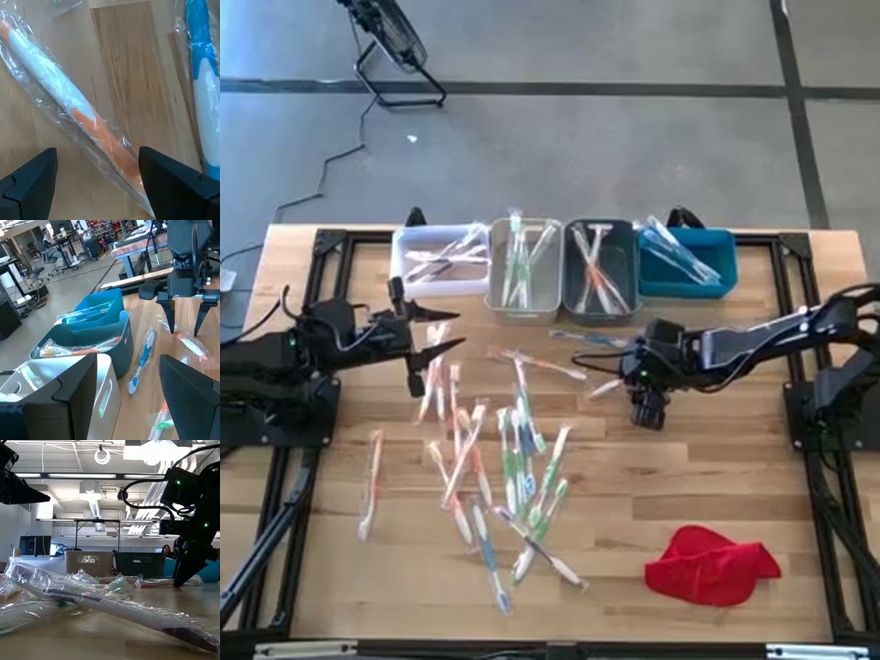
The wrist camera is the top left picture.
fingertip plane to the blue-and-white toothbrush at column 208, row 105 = 13 mm
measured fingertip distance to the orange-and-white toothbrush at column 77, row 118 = 23 mm
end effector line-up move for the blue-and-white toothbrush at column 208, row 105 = right: 57 mm and up: 23 mm
